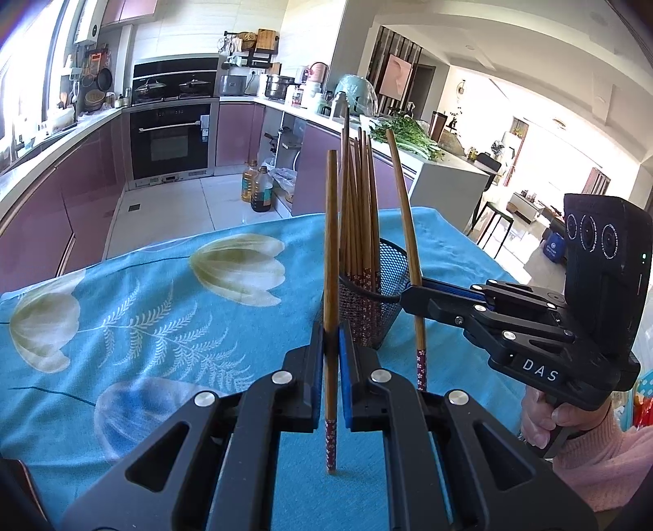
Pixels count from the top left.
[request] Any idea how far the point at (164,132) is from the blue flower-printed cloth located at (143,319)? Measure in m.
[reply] 2.157 m
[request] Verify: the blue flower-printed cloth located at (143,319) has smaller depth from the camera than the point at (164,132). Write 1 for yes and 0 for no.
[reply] 1
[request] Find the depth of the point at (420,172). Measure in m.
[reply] 0.730 m
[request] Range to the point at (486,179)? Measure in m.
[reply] 1.016 m
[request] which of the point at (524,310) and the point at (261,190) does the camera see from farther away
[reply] The point at (261,190)
